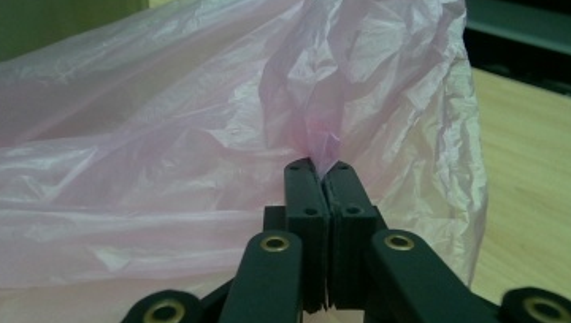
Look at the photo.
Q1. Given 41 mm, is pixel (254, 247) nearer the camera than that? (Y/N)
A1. N.

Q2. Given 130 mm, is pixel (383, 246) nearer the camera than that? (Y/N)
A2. Y.

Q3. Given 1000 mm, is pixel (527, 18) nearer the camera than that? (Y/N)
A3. N.

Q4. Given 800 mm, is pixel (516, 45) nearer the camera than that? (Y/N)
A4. N.

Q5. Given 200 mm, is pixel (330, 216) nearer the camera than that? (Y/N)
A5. Y.

